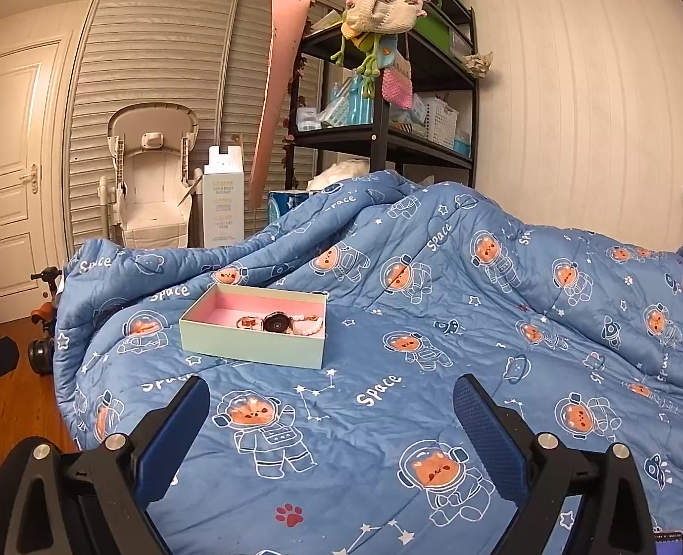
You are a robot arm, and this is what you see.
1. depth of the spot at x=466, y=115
It's roughly 53.0 inches from the lens.
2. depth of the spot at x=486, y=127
It's roughly 51.6 inches from the lens.
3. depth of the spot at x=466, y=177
It's roughly 56.9 inches from the lens.
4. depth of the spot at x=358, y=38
It's roughly 30.0 inches from the lens.
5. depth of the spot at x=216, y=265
It's roughly 22.3 inches from the lens.
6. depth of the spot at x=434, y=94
It's roughly 55.9 inches from the lens.
